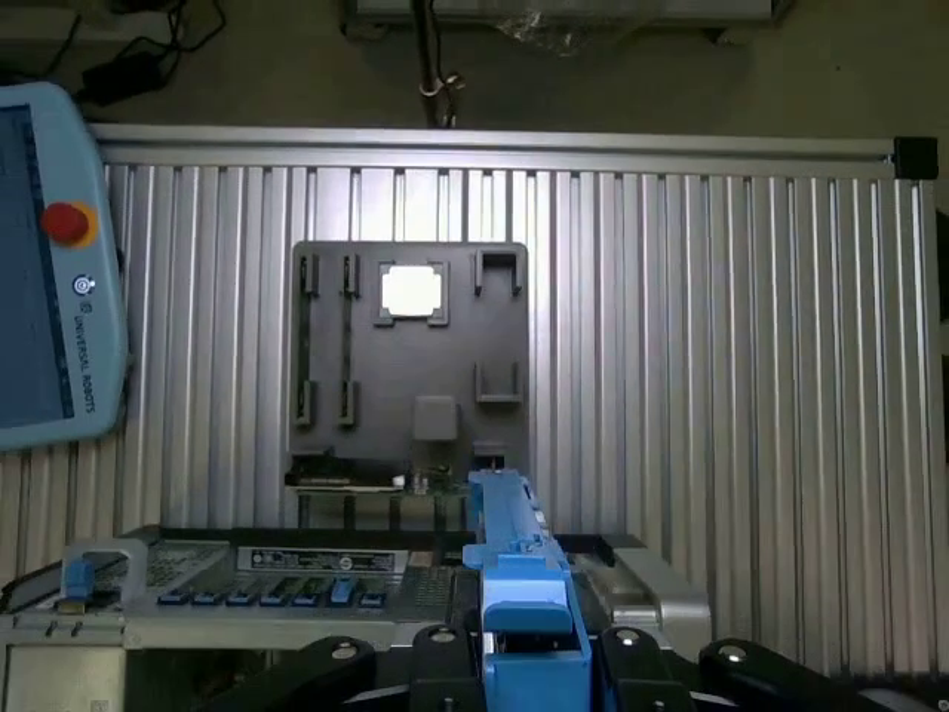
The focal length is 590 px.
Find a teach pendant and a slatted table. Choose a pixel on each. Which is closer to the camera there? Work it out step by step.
Teach pendant: pixel (52, 267), depth ≈ 47.3 cm
Slatted table: pixel (712, 373), depth ≈ 52.1 cm
Comparison: 47.3 < 52.1
Answer: teach pendant
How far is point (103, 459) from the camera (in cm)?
49.8
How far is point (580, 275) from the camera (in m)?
0.52
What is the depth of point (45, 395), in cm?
47.4
